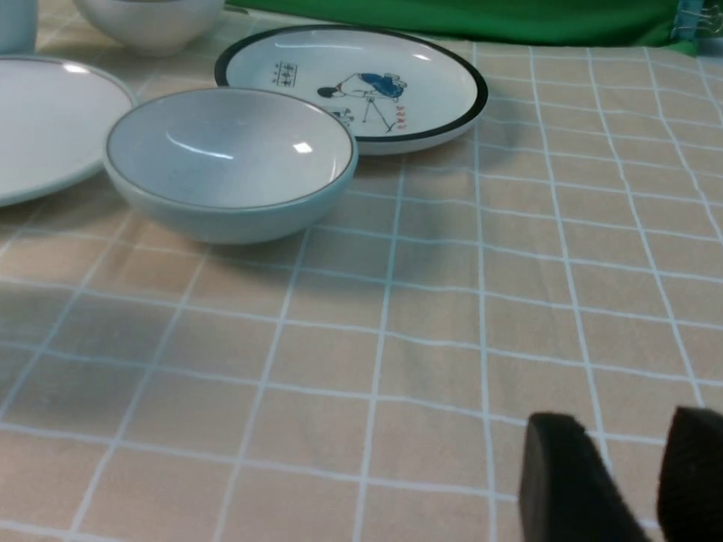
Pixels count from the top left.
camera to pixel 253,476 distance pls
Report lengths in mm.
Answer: ~257mm
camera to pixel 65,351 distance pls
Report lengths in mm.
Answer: ~297mm
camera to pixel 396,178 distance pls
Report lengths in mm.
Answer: ~427mm
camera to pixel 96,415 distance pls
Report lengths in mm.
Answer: ~273mm
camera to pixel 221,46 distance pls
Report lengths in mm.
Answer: ~555mm
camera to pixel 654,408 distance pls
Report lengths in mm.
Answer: ~298mm
